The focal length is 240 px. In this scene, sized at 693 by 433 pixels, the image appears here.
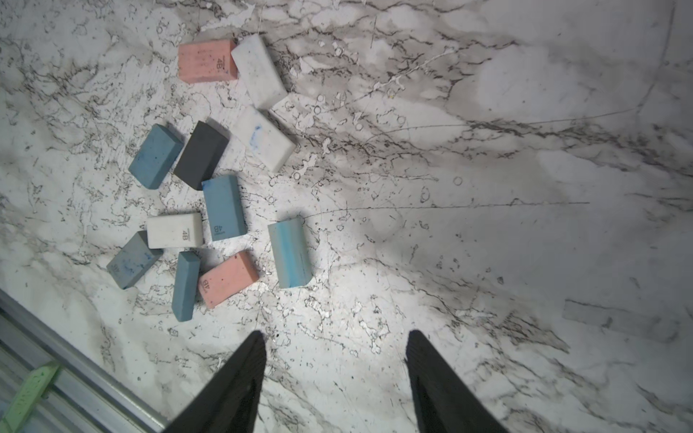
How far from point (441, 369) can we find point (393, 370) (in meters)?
0.120

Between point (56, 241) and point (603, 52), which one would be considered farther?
point (56, 241)

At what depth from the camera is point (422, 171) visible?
167mm

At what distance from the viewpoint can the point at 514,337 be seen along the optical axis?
159 millimetres

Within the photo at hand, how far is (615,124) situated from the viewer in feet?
0.475

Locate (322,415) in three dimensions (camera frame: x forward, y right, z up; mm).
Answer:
(185, -11, -146)

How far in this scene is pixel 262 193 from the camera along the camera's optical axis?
0.625 feet

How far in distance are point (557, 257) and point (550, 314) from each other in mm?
34

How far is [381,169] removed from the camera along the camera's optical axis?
17.2 cm

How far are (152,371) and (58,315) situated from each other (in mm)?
114

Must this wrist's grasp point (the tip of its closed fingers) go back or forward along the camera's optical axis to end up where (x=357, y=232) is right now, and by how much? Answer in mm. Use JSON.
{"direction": "forward", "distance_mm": 81}

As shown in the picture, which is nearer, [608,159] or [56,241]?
[608,159]

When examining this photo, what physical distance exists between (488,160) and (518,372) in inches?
5.18

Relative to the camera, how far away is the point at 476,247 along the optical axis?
6.36 inches

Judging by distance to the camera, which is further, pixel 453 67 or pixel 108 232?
pixel 108 232

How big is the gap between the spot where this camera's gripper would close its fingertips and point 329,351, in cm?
10.1

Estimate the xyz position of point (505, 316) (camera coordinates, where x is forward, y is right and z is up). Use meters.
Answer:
(0.159, 0.110, -0.066)

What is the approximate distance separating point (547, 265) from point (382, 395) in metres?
0.139

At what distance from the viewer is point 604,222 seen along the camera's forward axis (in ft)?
0.484

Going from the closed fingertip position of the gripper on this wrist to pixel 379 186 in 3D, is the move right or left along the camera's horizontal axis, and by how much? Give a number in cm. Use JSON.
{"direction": "right", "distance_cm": 2.9}

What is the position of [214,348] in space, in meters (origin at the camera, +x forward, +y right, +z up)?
(0.202, -0.102, -0.107)

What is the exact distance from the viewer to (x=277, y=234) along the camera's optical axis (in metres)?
0.172

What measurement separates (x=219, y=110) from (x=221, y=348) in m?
0.181

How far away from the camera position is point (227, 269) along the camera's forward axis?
187 mm

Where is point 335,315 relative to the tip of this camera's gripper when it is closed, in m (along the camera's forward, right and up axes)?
(0.086, -0.002, -0.023)
